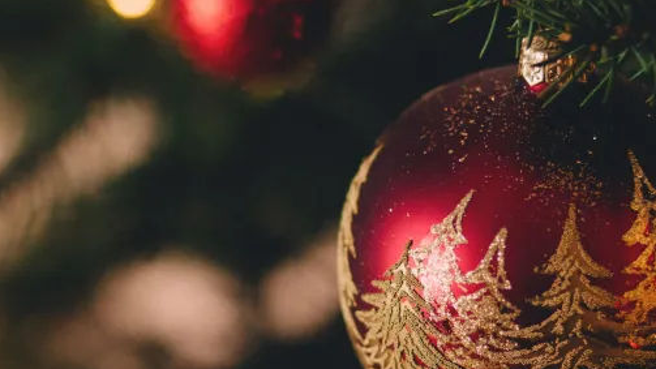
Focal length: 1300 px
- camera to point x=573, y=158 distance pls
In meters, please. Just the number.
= 0.247
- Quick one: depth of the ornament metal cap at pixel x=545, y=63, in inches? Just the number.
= 9.3
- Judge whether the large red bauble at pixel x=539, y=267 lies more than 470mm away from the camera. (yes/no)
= No
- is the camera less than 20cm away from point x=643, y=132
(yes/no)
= No
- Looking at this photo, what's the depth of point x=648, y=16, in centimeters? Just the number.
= 23.4
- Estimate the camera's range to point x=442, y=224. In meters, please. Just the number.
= 0.249
